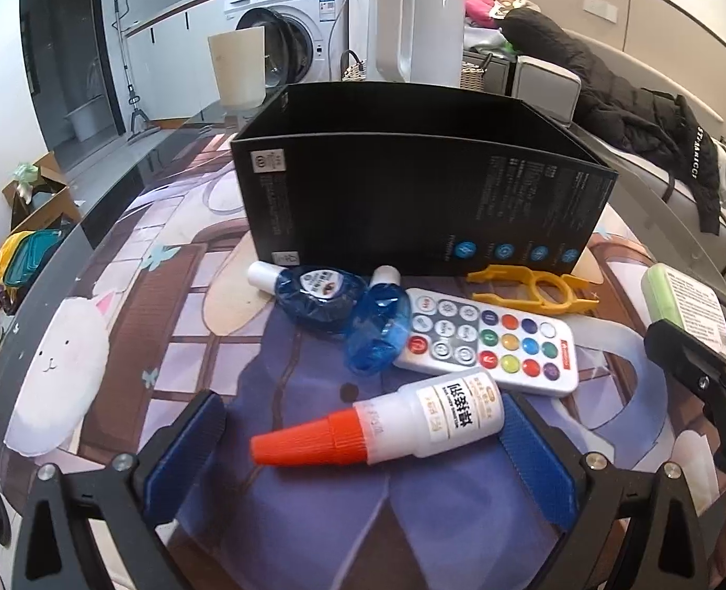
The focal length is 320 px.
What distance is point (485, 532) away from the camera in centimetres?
8.2

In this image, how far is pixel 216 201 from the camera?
212mm

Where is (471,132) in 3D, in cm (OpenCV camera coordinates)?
(8.0, -12.1, 20.7)

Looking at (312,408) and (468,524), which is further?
(312,408)

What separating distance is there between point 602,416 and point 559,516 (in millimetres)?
79

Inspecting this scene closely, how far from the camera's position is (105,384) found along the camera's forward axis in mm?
113

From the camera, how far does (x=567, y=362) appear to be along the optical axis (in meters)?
0.119

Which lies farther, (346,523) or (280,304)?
(280,304)

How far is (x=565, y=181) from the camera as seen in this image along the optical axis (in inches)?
4.59

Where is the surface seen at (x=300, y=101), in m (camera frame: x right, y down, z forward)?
(-0.043, -0.133, 0.189)

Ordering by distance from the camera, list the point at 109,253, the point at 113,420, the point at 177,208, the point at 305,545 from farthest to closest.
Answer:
the point at 177,208 > the point at 109,253 > the point at 113,420 > the point at 305,545

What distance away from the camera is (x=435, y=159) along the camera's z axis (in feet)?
0.374

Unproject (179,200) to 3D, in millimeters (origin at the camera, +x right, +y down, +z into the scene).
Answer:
(-144, -75, 216)

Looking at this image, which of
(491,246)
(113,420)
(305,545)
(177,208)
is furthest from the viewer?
(177,208)

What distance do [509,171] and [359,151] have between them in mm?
62

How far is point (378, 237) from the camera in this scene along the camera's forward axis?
142mm

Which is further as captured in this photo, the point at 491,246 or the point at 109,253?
the point at 109,253

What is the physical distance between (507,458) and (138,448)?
0.475 feet

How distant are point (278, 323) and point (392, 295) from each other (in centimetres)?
5.4

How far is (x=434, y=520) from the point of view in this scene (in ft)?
0.282

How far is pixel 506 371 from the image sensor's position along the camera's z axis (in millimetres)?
117

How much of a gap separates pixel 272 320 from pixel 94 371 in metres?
0.101

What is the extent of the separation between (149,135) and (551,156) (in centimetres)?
254.6
